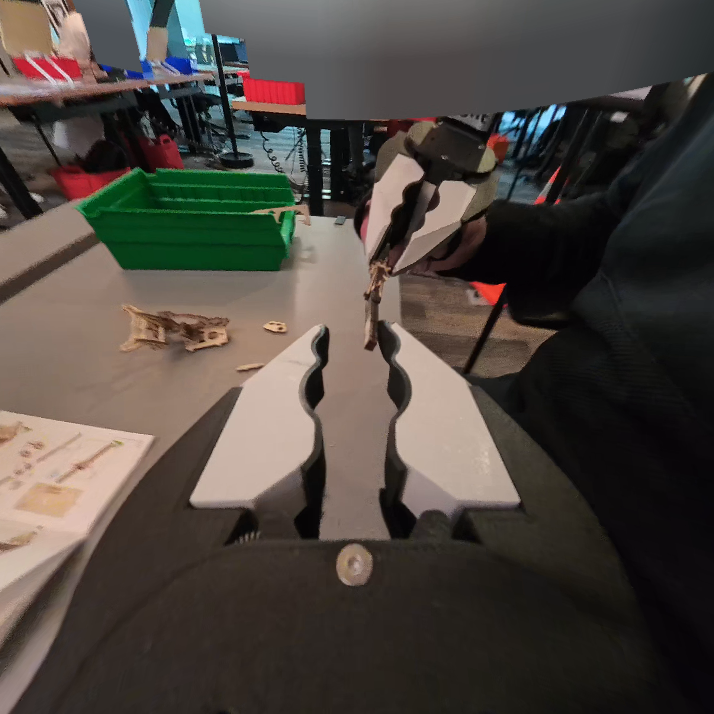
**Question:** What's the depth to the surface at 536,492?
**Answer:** 64 mm.

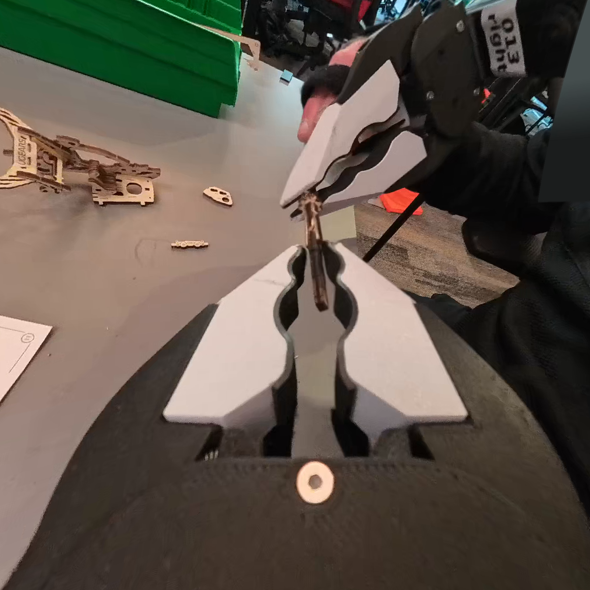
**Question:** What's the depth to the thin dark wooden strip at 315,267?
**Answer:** 138 mm.

